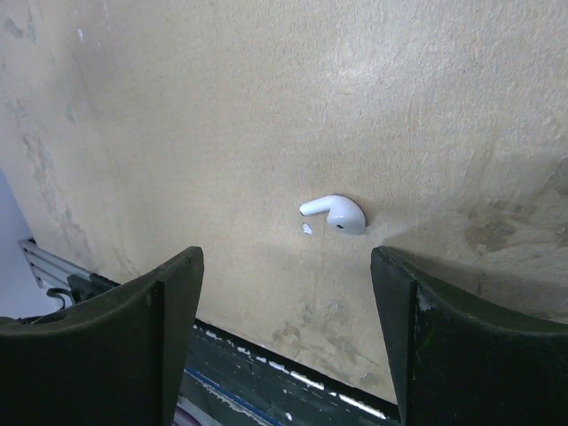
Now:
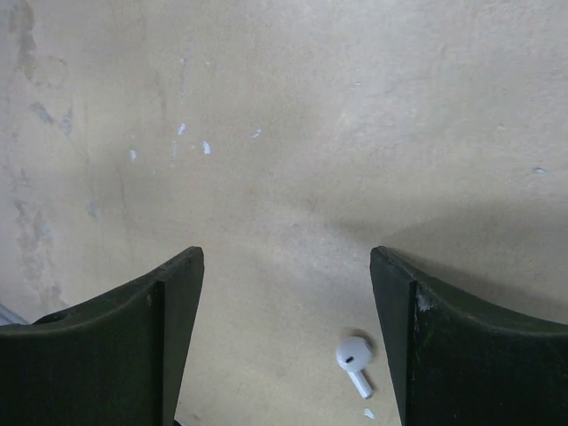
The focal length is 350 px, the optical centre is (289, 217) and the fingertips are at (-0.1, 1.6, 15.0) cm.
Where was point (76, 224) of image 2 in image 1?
[63, 136]
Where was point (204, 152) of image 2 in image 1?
out of view
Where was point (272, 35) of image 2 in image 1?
out of view
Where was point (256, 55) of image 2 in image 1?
out of view
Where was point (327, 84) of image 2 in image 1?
out of view
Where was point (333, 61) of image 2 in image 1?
out of view
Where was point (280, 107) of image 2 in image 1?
out of view
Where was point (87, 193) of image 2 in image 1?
[62, 96]
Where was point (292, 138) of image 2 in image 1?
out of view
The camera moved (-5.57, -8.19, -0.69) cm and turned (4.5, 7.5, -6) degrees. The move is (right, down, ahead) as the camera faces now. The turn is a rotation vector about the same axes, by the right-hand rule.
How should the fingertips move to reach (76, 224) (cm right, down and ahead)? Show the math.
In image 1: (63, 136)
Lens distortion: small
Corrected for the turn = (63, 136) rotated by (-4.5, -7.5, 6) degrees = (6, 131)
Disparity in y = 131 - 224 = -93 px
Pixels from centre = 131 - 217 = -86 px
Depth = (focal length * move down - pixels from centre * move ahead) / disparity = (350 * (-8.19) - (-86) * (-0.69)) / (-93) = (-2866.5 - 59.34) / (-93) = -2925.84 / (-93) = 31.5 cm
Right of the camera: about -19.5 cm
Down from the camera: about 0.7 cm
Offset = (right, down, depth) - fingertips = (-19.5, 0.7, 31.5) - (-0.1, 1.6, 15.0) = (-19.4, -0.9, 16.5) cm
Would the fingertips close on that exact spot? no
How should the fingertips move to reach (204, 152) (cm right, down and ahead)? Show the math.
In image 1: out of view, so can't triangulate
Depth by eye: about 19.6 cm
Right of the camera = (x - centre x) * depth / focal length = (204 - 289) * 19.6 / 350 = -4.8 cm
Down from the camera = (y - centre y) * depth / focal length = (152 - 217) * 19.6 / 350 = -3.6 cm
Offset = (right, down, depth) - fingertips = (-4.8, -3.6, 19.6) - (-0.1, 1.6, 15.0) = (-4.7, -5.2, 4.6) cm
Would the fingertips close on that exact spot? no
